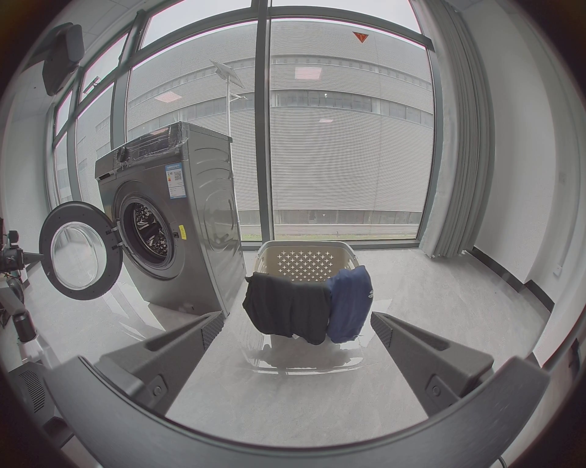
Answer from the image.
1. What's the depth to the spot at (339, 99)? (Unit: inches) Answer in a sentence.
The distance from the camera to the spot at (339, 99) is 36.0 in.
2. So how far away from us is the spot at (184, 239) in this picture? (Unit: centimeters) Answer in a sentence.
Relative to the camera, the spot at (184, 239) sits at a depth of 49.8 cm.
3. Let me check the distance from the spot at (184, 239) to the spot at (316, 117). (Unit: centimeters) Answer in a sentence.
The distance of the spot at (184, 239) from the spot at (316, 117) is about 113.1 cm.
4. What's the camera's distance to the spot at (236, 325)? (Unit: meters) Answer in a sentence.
The distance between the lens and the spot at (236, 325) is 0.669 m.
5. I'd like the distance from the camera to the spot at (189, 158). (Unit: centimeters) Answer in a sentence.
The distance from the camera to the spot at (189, 158) is 41.5 cm.
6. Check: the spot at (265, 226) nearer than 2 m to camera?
Yes
